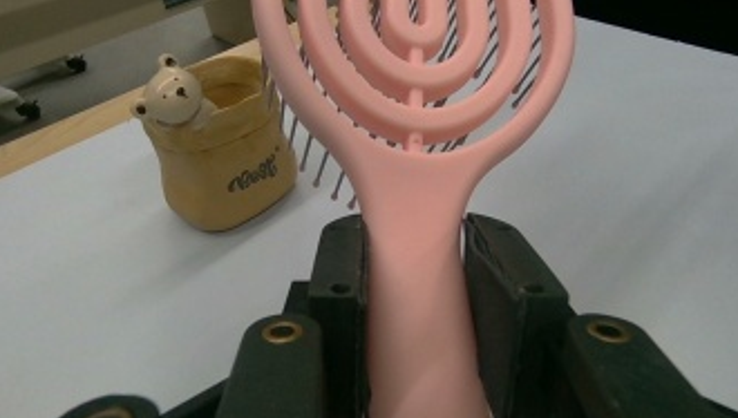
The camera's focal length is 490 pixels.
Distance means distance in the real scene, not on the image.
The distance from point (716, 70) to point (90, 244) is 0.481 metres.
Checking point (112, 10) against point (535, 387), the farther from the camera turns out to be point (112, 10).
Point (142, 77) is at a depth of 1.856 metres.
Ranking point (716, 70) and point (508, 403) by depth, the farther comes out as point (716, 70).
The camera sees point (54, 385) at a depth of 0.229 metres.
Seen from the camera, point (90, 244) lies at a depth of 0.302 metres.
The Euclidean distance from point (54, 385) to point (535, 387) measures 0.246 metres.
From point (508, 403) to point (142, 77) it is 2.063 metres.
